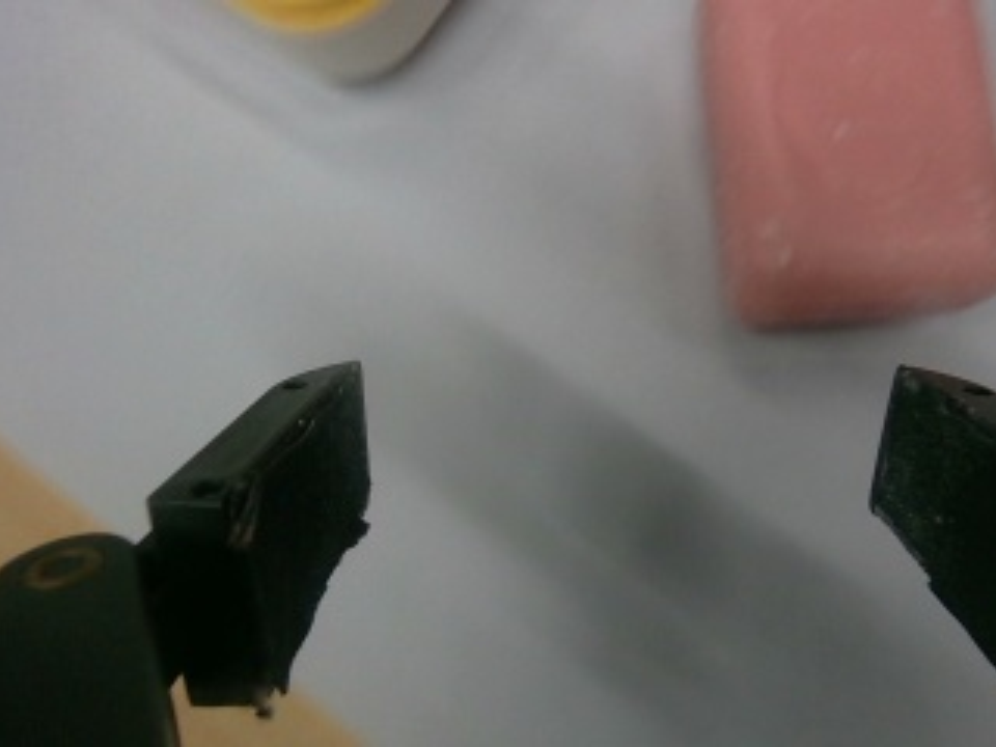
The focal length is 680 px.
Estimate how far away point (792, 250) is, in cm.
12.8
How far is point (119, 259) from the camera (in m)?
0.17
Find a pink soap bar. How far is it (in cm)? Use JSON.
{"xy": [866, 231], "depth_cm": 12.7}
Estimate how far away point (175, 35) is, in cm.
18.2
